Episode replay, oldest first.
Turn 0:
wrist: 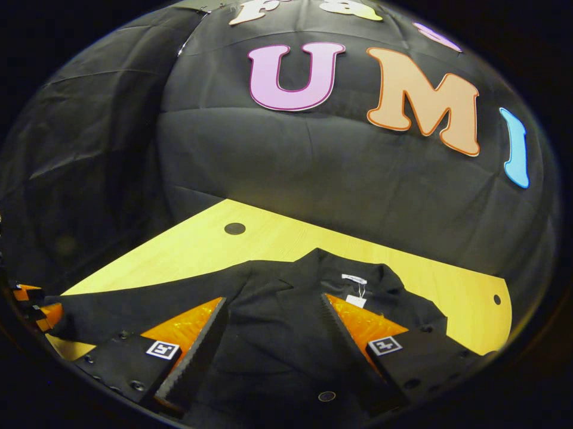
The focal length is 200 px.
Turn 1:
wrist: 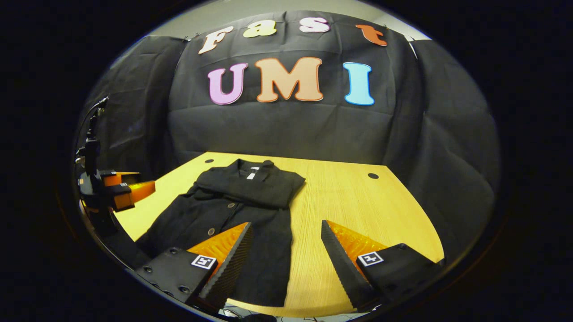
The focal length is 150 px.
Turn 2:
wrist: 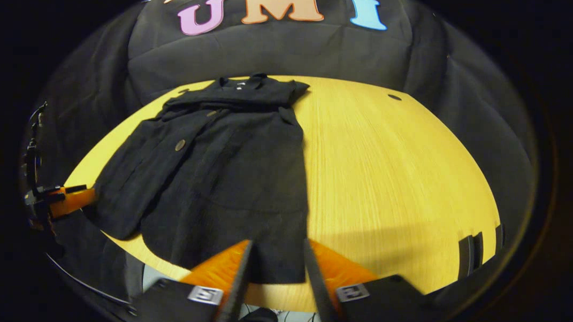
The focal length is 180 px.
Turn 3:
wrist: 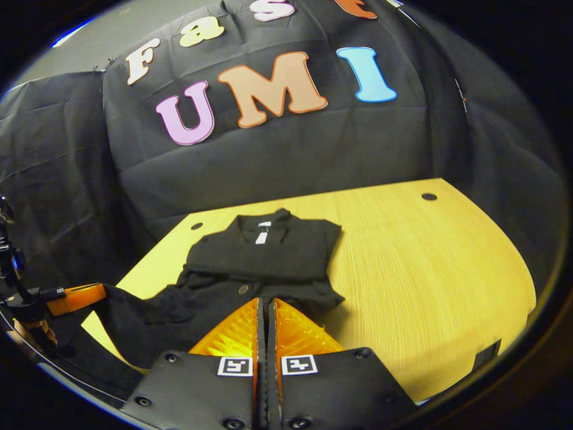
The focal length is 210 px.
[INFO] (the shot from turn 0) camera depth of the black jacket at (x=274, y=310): 25 centimeters
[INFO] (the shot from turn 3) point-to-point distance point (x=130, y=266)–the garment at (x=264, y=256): 101 centimeters
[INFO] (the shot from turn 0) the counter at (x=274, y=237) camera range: 48 centimeters
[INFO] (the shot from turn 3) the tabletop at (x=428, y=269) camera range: 34 centimeters
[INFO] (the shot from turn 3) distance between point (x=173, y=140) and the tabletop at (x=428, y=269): 105 centimeters
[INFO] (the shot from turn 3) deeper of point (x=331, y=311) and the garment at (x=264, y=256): the garment at (x=264, y=256)
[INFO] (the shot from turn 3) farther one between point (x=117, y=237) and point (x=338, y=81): point (x=117, y=237)
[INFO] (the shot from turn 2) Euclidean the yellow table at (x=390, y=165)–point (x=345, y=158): 8 centimeters
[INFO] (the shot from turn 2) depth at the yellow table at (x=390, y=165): 25 centimeters
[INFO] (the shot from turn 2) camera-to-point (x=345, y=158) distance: 26 centimeters
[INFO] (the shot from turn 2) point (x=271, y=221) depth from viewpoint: 17 centimeters
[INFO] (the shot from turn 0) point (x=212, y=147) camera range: 62 centimeters
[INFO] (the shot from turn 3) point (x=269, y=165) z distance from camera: 80 centimeters
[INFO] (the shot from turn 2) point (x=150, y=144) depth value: 28 centimeters
